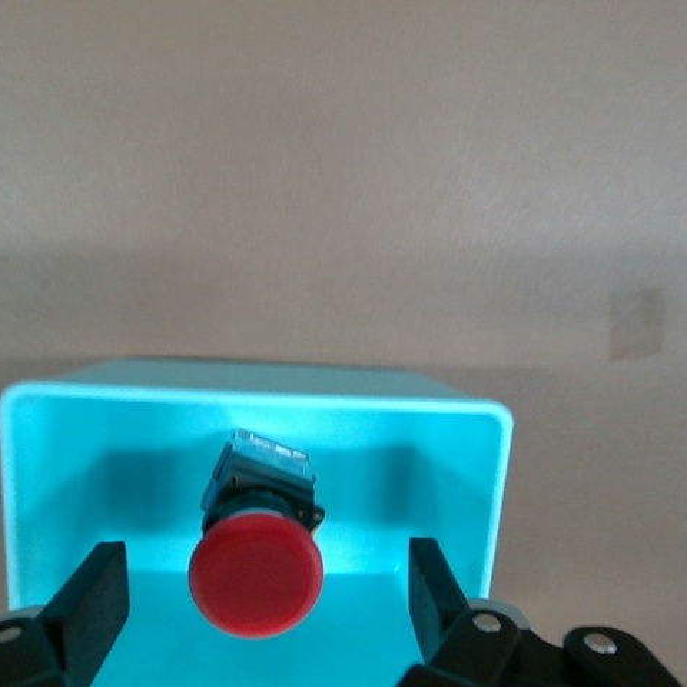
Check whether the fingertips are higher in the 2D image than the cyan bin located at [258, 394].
No.
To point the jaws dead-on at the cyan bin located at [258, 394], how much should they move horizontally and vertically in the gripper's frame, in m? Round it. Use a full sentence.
The lateral and vertical move bringing the gripper in line with the cyan bin located at [258, 394] is 0.00 metres to the left and 0.05 metres up.
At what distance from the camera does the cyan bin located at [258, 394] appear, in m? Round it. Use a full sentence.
The scene depth at the cyan bin located at [258, 394] is 0.16 metres.
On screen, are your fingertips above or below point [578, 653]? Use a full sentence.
In the frame, the fingertips are above point [578, 653].
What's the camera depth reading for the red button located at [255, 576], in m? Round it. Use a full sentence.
From the lens, the red button located at [255, 576] is about 0.15 metres away.
